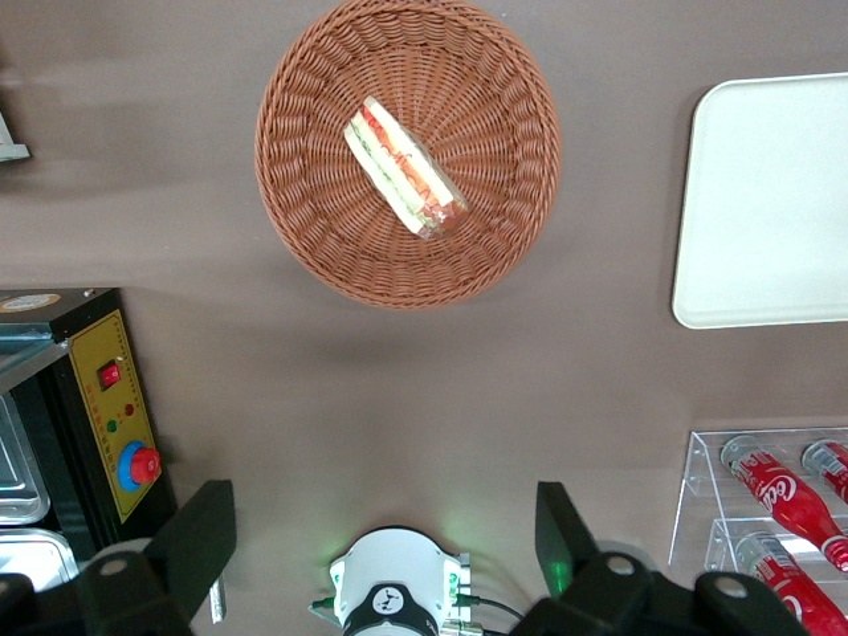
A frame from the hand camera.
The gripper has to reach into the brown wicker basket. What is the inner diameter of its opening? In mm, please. approximately 275 millimeters
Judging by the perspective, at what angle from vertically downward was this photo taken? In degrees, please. approximately 21°
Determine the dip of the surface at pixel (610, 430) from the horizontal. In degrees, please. approximately 0°
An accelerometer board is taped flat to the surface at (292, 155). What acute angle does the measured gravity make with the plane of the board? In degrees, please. approximately 31°
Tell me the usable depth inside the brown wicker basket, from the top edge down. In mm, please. approximately 45 millimeters
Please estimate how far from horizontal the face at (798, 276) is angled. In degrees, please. approximately 0°
